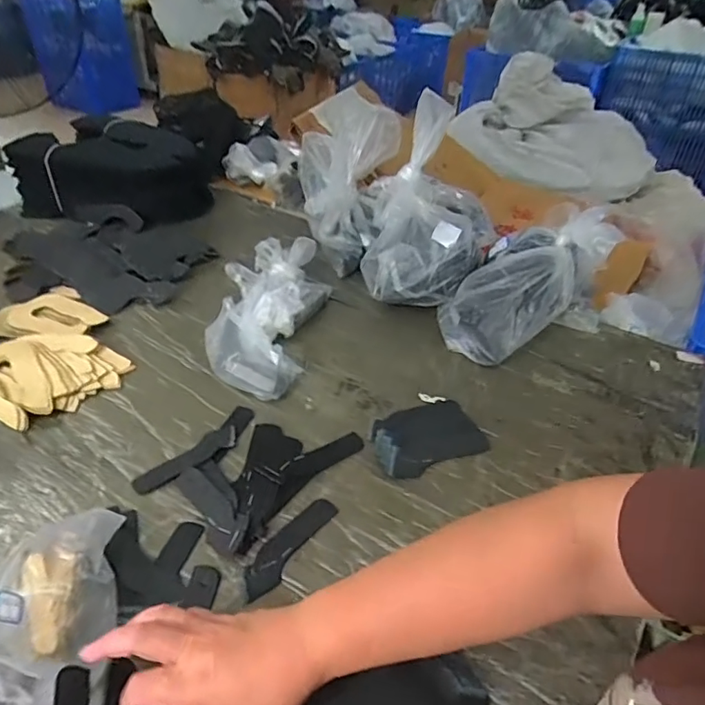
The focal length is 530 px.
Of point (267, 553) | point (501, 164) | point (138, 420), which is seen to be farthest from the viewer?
point (501, 164)

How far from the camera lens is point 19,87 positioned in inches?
81.90

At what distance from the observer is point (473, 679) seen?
1.306ft

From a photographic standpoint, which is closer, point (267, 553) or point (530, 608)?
point (530, 608)

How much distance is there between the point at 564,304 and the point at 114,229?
0.755m

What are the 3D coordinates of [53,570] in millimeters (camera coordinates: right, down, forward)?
(-243, 177, 431)

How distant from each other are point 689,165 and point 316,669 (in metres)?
2.600

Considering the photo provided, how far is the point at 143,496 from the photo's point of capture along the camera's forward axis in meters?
0.550

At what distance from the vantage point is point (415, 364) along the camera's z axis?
0.720 metres

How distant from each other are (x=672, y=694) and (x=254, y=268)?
0.773 metres

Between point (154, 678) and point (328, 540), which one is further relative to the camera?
point (328, 540)

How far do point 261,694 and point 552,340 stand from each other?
58.7 cm

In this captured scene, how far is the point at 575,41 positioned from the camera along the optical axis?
2.380 metres

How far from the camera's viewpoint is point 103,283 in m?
0.809

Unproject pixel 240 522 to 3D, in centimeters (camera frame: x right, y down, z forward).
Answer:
(-10.7, 16.2, 50.4)

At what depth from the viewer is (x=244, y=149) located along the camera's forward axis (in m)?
1.113

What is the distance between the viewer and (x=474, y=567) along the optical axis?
1.179 ft

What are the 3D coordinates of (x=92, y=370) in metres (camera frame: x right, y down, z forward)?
(-0.335, 0.024, 0.681)

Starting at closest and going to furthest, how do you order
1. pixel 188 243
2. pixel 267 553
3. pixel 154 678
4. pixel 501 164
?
pixel 154 678
pixel 267 553
pixel 188 243
pixel 501 164

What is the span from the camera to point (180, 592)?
0.472 metres

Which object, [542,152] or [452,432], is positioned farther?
[542,152]

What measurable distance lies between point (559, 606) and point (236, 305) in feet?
1.731

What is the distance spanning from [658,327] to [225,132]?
1006 mm
